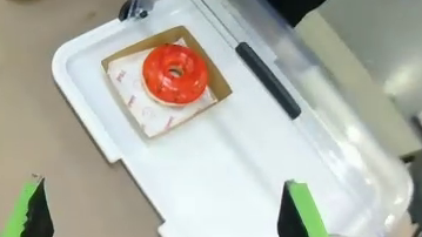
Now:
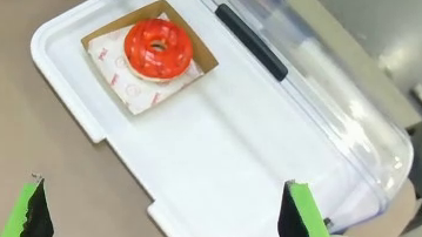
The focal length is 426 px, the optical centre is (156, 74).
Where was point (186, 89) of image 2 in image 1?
[200, 115]
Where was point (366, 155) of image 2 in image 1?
[366, 186]
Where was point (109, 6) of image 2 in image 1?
[130, 29]
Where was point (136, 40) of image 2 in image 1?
[155, 64]
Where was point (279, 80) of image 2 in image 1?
[291, 117]
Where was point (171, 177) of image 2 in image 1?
[181, 199]
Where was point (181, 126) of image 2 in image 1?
[193, 150]
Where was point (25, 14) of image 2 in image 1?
[47, 31]
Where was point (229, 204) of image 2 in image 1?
[235, 227]
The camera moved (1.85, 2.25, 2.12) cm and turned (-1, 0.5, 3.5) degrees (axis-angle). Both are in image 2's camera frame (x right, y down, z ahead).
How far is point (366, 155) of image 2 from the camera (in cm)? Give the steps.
In image 1: (366, 186)
Lens distortion: too large to triangulate
Estimated depth ≈ 36.9 cm
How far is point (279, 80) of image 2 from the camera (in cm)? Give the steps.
In image 1: (291, 117)
Lens distortion: too large to triangulate
Estimated depth ≈ 38.7 cm
